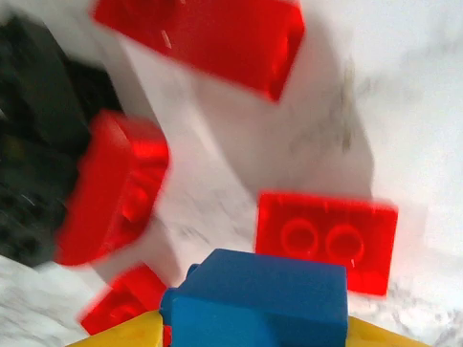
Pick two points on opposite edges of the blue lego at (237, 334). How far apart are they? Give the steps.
Real span ~ 3.7 cm
Opposite edges: (173, 334), (345, 334)
Span in pixels = 345 - 173 = 172 px
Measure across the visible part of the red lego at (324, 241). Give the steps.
Real span ~ 4.7 cm
Opposite edges: (256, 231), (391, 251)
Span in pixels = sqrt((391 - 256)**2 + (251 - 231)**2) = 136 px
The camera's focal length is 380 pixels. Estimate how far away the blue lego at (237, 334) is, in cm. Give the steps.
Depth = focal length * real span / span in pixels = 380 * 3.7 / 172 = 8.2 cm
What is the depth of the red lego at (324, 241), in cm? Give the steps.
Depth = focal length * real span / span in pixels = 380 * 4.7 / 136 = 13.1 cm
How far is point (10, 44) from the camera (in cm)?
15.5
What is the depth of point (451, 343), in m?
0.147
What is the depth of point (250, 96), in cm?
15.5
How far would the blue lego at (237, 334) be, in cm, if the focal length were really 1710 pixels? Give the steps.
Depth = focal length * real span / span in pixels = 1710 * 3.7 / 172 = 36.8 cm
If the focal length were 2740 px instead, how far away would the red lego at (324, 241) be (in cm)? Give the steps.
Depth = focal length * real span / span in pixels = 2740 * 4.7 / 136 = 94.7 cm
